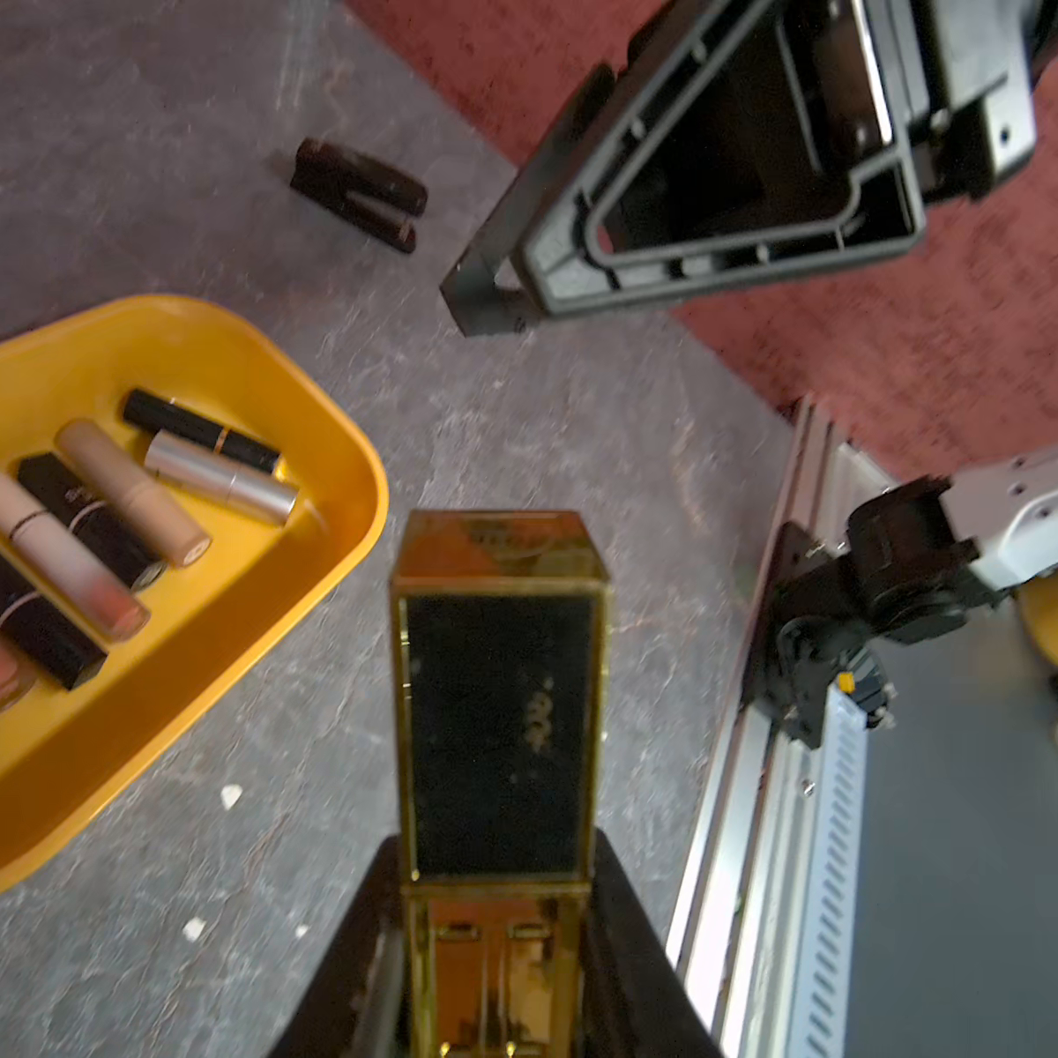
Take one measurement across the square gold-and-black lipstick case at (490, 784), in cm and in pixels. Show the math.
True size ≈ 2.2 cm
Endpoints: (400, 784), (595, 784)
Size in the image = 595 − 400 = 195 px
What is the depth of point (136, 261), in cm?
38.0
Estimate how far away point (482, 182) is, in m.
0.61
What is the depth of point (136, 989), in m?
0.23
